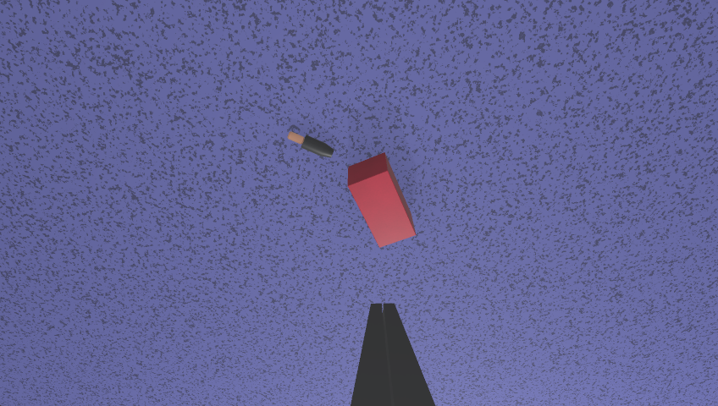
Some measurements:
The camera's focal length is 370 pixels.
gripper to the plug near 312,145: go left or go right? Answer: I'd say left.
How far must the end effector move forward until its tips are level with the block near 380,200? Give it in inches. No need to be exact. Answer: 4 in more.
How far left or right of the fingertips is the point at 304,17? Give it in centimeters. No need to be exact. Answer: Roughly 4 cm to the left for the point at 304,17.
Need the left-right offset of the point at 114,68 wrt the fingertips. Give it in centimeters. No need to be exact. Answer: 16 cm to the left to line up with the point at 114,68.
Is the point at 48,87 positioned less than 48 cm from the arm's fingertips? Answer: yes
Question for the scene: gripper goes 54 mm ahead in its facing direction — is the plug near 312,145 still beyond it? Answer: yes
